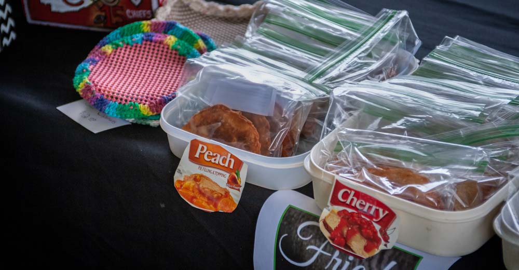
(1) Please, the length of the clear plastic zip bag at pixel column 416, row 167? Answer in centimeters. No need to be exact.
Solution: 18 cm
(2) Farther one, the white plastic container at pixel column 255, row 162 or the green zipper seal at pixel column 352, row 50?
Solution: the green zipper seal
